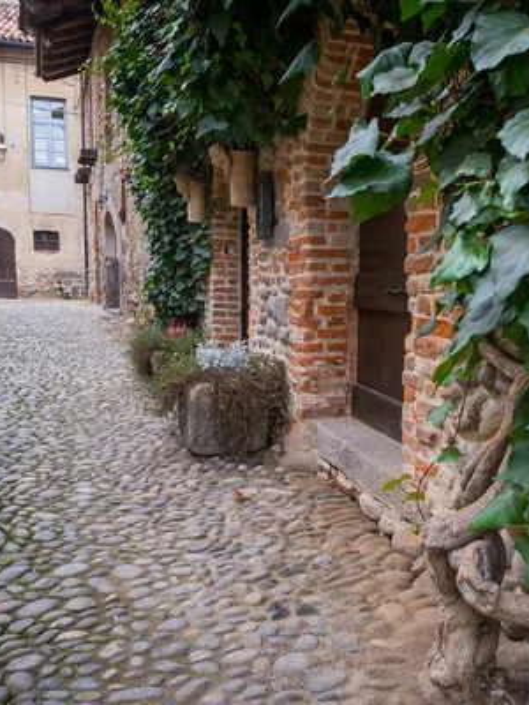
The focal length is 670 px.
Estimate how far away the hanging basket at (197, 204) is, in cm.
557.4
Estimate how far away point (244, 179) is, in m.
4.512
